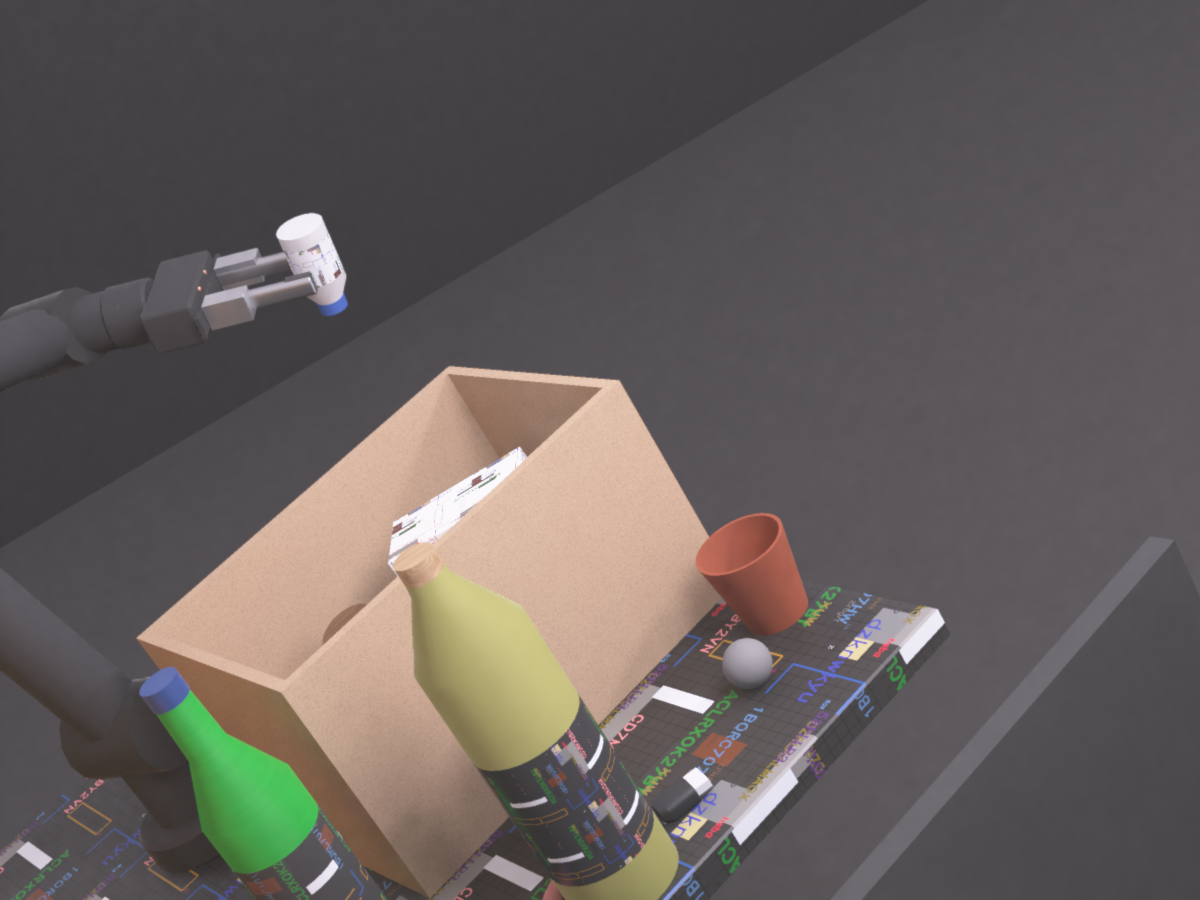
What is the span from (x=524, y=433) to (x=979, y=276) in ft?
5.80

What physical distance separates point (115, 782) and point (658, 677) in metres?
0.63

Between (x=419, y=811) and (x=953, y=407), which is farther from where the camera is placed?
(x=953, y=407)

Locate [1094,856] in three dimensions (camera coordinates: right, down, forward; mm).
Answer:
(317, 261, 1283)

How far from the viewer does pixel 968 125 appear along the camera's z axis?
394.5cm

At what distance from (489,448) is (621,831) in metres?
0.55

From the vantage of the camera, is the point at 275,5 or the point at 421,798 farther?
the point at 275,5

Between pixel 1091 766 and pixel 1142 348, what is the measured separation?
70.16 inches

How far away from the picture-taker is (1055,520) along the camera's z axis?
2699 millimetres

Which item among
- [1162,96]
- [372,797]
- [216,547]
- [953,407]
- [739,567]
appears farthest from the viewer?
[216,547]

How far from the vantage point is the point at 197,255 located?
212.7 centimetres

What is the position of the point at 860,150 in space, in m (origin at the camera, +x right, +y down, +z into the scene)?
(0.535, -0.615, 4.110)

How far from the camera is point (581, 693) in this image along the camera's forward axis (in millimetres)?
1635

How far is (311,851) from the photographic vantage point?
56.29 inches

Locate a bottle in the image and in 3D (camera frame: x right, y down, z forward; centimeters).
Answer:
(257, 808), at (-24.1, 25.2, 140.5)

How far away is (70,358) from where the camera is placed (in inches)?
82.21

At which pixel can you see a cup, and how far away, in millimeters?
[755,573], 1594 millimeters

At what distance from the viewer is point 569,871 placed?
55.44 inches

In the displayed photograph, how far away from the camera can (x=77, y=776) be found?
349.1cm
